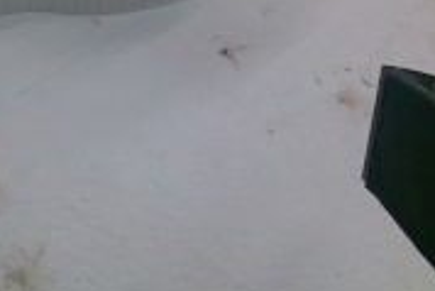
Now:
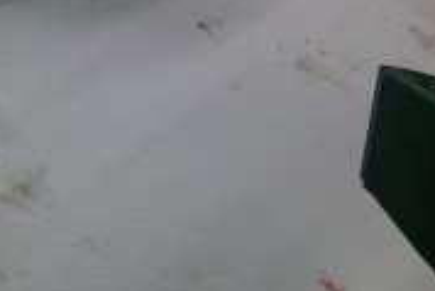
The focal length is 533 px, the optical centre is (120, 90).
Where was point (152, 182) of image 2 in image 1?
[177, 263]
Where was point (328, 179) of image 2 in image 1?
[390, 251]
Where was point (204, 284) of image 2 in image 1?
out of view
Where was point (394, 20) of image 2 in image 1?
out of view
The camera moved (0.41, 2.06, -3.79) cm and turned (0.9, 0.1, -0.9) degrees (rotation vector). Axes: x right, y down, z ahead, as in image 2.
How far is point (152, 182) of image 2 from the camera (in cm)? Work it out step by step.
Same point in image 1: (177, 263)
Lens distortion: small
Corrected for the turn = (177, 263) rotated by (-0.9, -0.1, 0.9) degrees = (174, 273)
Shift in y = 273 - 182 = 91 px
Pixels from centre = 273 - 90 = 183 px
Depth = (focal length * move down - pixels from centre * move ahead) / shift = (533 * 2.06 - 183 * (-3.79)) / 91 = (1097.98 - (-693.57)) / 91 = 1791.55 / 91 = 19.7 cm
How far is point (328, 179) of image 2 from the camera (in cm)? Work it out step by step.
Same point in image 1: (390, 251)
Lens distortion: small
Corrected for the turn = (390, 251) rotated by (-0.9, -0.1, 0.9) degrees = (388, 264)
Shift in y = 264 - 179 = 85 px
Pixels from centre = 264 - 90 = 174 px
Depth = (focal length * move down - pixels from centre * move ahead) / shift = (533 * 2.06 - 174 * (-3.79)) / 85 = (1097.98 - (-659.46)) / 85 = 1757.44 / 85 = 20.7 cm
